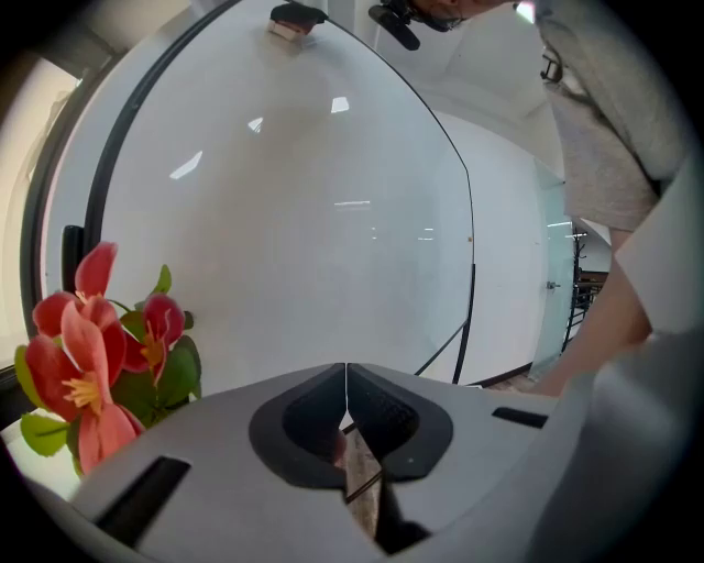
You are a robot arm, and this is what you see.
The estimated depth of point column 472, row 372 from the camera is 1.175 m.
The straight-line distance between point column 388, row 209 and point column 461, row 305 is 0.659 m.
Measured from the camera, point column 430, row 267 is 0.422 m away.
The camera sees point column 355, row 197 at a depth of 0.229 m.
